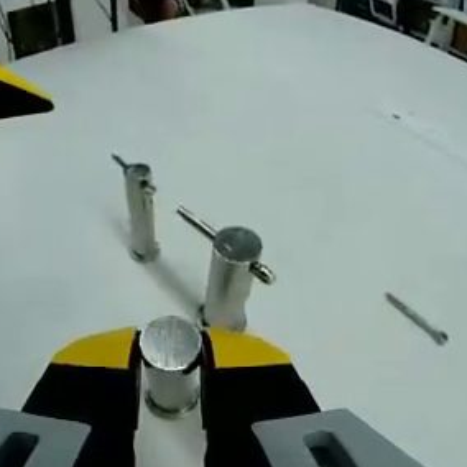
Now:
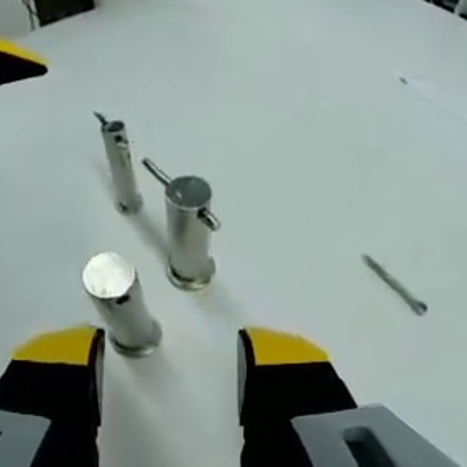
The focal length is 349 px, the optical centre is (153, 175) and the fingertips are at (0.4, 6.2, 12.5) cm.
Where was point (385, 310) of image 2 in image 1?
[407, 343]
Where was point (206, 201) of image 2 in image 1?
[257, 254]
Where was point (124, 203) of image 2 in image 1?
[139, 251]
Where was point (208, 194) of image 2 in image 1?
[258, 247]
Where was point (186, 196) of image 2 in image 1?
[236, 249]
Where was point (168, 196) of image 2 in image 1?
[217, 250]
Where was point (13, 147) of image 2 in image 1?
[11, 186]
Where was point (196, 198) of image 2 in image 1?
[246, 251]
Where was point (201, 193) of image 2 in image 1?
[251, 245]
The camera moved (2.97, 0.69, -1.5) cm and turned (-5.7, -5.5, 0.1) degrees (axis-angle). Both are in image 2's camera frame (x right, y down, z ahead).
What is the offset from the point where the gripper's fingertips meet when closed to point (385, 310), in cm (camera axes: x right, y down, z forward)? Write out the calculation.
In image 1: (407, 343)
Lens distortion: too large to triangulate
Depth by eye: about 14.8 cm
Right of the camera: about 12.6 cm
Down from the camera: about 7.3 cm
From the fingertips = (right, down, depth) - fingertips = (12.6, 7.3, 14.8) - (0.4, 6.2, 12.5) = (12.2, 1.1, 2.3) cm
If I closed now, would that point be between the fingertips? no
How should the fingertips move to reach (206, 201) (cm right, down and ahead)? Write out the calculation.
In image 1: (257, 254)
Lens distortion: small
Corrected for the turn = (257, 254) rotated by (5.7, 5.5, -0.1) degrees = (293, 220)
Parallax in x = 293 - 206 = 87 px
Pixels from centre = 293 - 153 = 140 px
Depth = (focal length * move right - pixels from centre * move ahead) / parallax = (349 * 2.97 - 140 * (-1.5)) / 87 = (1036.53 - (-210)) / 87 = 1246.53 / 87 = 14.3 cm
Right of the camera = (x - centre x) * depth / focal length = (206 - 153) * 14.3 / 349 = 2.2 cm
Down from the camera = (y - centre y) * depth / focal length = (201 - 175) * 14.3 / 349 = 1.1 cm
From the fingertips = (right, down, depth) - fingertips = (2.2, 1.1, 14.3) - (0.4, 6.2, 12.5) = (1.8, -5.1, 1.8) cm
If I closed now, would that point be between the fingertips? no
